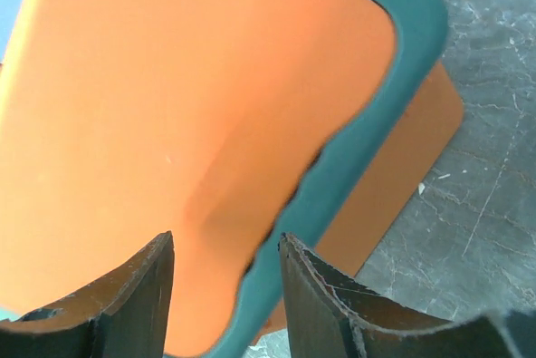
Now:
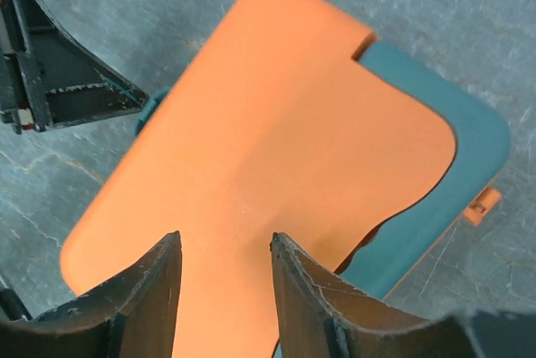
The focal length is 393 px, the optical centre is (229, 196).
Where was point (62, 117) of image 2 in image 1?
moved
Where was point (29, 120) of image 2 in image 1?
moved
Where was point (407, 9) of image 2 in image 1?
out of view
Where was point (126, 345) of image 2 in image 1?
on the gripper
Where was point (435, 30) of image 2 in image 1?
out of view
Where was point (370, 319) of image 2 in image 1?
on the gripper
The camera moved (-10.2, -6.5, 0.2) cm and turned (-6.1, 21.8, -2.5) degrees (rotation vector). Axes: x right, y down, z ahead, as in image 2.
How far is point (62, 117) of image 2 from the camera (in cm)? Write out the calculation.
Same point in image 1: it moved, so can't triangulate
Estimated depth ≈ 26.3 cm
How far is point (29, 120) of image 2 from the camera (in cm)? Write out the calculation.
Same point in image 1: it moved, so can't triangulate
Estimated depth ≈ 24.3 cm
